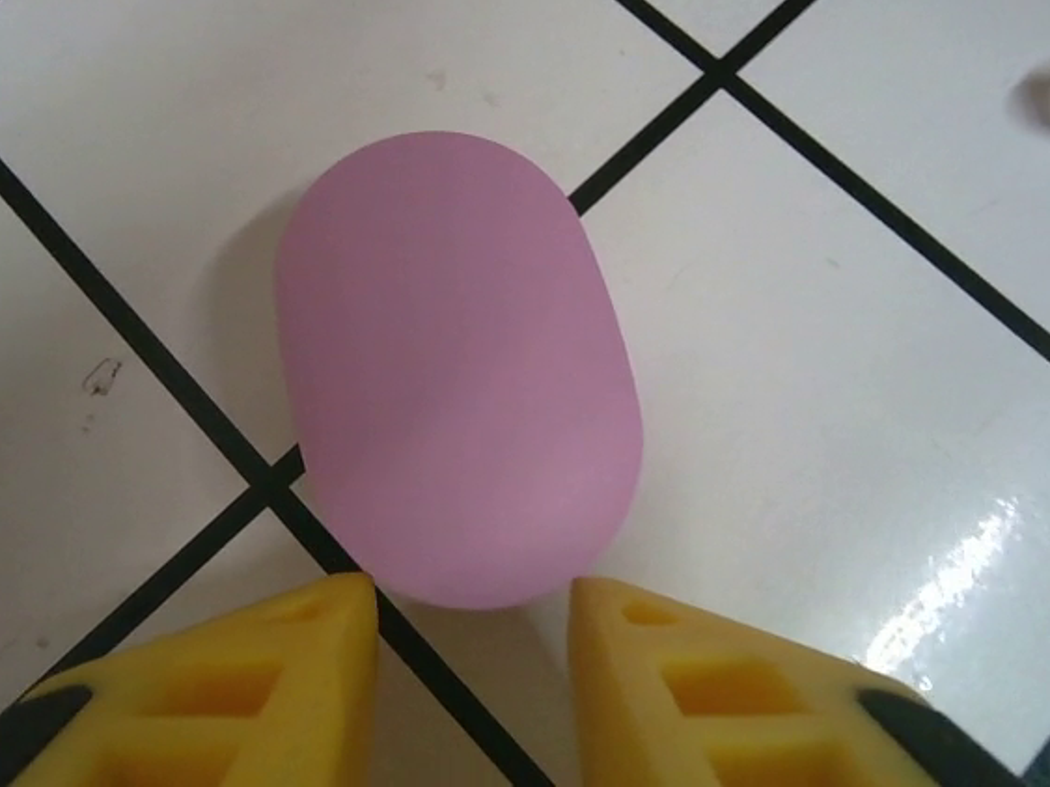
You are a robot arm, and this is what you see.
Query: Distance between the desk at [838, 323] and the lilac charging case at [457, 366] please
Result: 2.5 inches
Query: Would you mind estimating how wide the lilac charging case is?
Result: 1.6 inches
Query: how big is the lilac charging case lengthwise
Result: 2.3 inches
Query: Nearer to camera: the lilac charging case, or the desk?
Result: the lilac charging case
